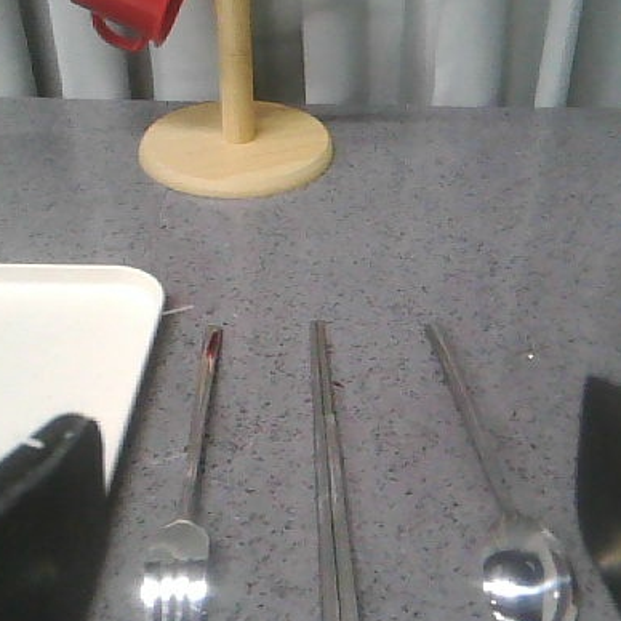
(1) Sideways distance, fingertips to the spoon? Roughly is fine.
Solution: Right by 7 cm
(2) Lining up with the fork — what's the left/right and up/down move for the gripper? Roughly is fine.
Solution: Left by 6 cm and down by 16 cm
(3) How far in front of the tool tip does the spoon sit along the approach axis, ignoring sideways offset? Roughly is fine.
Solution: 15 cm
